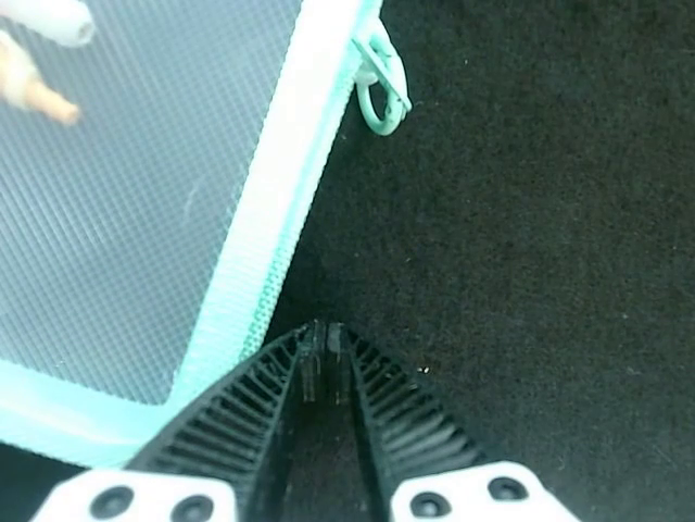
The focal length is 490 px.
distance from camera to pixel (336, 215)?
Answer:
14.5 centimeters
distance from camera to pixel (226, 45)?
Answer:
13.5 centimeters
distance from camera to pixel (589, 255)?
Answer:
14.8 centimeters
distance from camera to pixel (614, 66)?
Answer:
15.1 centimeters
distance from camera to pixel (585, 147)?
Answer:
15.0 centimeters
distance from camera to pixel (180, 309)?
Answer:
14.0 centimeters
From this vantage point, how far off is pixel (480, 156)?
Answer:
14.7 centimeters
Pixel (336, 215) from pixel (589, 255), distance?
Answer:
7.7 centimeters
